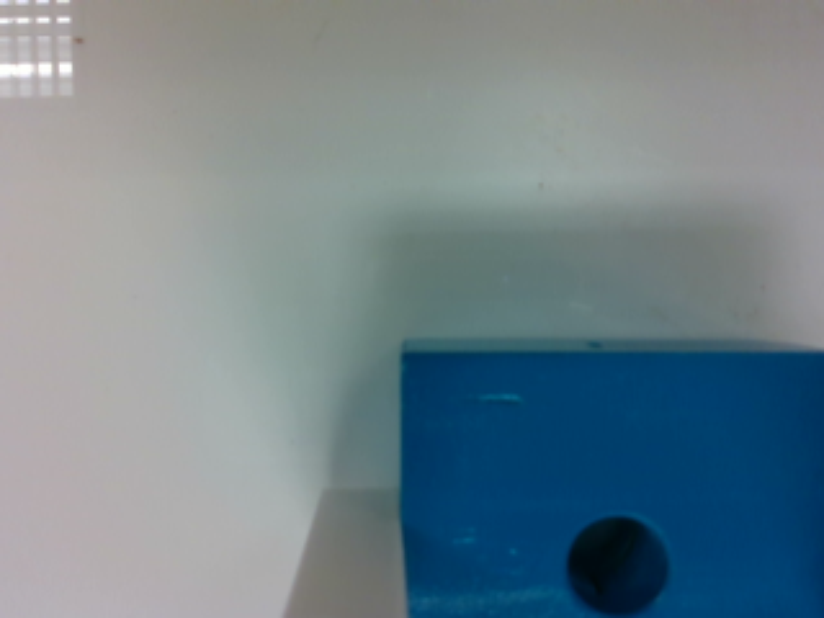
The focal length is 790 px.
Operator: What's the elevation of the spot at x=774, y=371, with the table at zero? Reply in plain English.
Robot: The spot at x=774, y=371 is 1.4 inches above the table.
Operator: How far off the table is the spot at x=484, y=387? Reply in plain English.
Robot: Relative to the table, the height of the spot at x=484, y=387 is 1.4 inches.
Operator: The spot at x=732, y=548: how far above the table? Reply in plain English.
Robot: Measured up from the table, the spot at x=732, y=548 is at 1.4 inches.
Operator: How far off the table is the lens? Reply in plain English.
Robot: The lens's height over the table is 6.0 inches.
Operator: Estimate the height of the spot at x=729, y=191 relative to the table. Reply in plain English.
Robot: Relative to the table, the height of the spot at x=729, y=191 is 0.0 inches.
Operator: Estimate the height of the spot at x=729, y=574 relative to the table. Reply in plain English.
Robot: The spot at x=729, y=574 is 1.4 inches above the table.
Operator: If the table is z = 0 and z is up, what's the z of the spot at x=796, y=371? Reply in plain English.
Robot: The spot at x=796, y=371 is 1.4 inches above the table.
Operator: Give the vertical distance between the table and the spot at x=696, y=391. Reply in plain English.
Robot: Measured up from the table, the spot at x=696, y=391 is at 1.4 inches.
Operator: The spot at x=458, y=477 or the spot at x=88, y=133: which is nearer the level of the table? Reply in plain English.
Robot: Of the spot at x=458, y=477 and the spot at x=88, y=133, the spot at x=88, y=133 is lower.
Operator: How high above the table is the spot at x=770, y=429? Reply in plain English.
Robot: Relative to the table, the height of the spot at x=770, y=429 is 1.4 inches.
